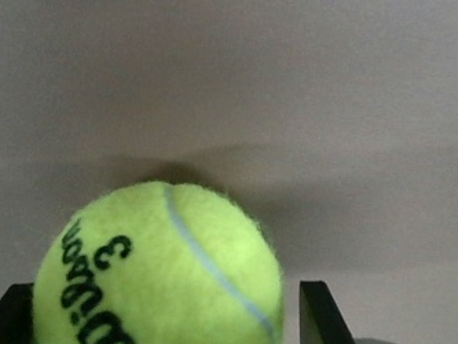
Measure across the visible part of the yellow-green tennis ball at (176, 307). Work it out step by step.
True size ≈ 6.2 cm
Endpoints: (33, 307), (282, 307)
Size in pixels = 282 − 33 = 249 px
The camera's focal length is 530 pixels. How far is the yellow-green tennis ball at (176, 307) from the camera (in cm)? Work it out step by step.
Depth = focal length × true size ÷ size in pixels = 530 × 6.2 ÷ 249 = 13.2 cm
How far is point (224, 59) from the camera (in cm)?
15.6
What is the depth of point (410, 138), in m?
0.17
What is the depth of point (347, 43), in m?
0.15
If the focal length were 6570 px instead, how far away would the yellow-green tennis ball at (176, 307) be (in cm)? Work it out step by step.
Depth = focal length × true size ÷ size in pixels = 6570 × 6.2 ÷ 249 = 163.6 cm
